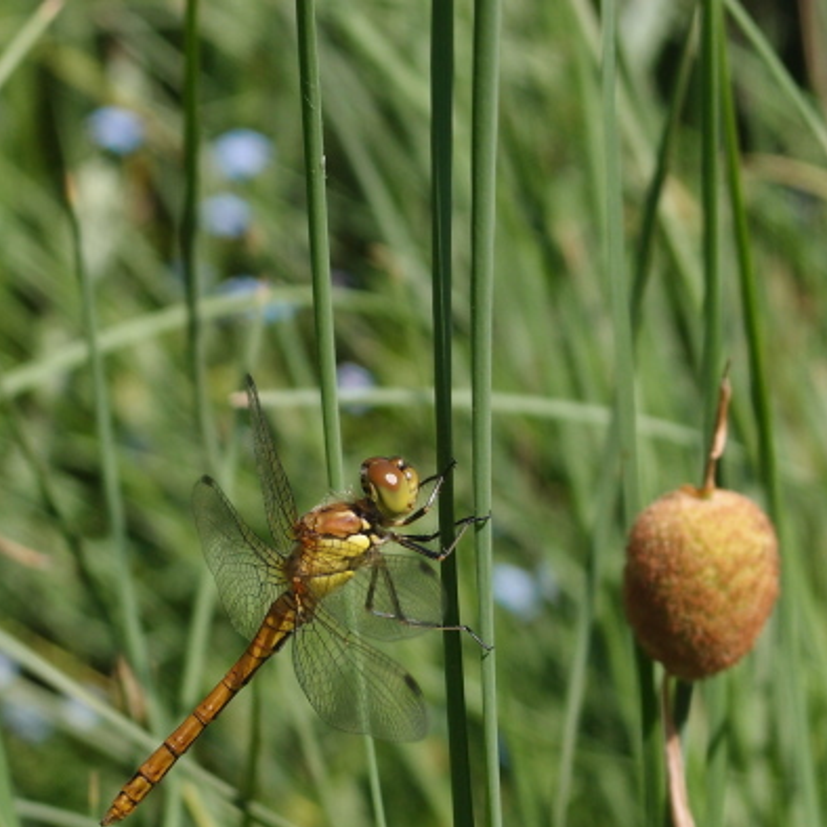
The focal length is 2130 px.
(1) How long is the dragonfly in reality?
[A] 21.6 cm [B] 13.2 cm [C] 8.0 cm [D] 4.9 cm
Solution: [D]
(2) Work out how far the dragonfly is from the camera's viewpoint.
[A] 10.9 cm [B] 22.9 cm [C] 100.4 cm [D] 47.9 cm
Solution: [B]
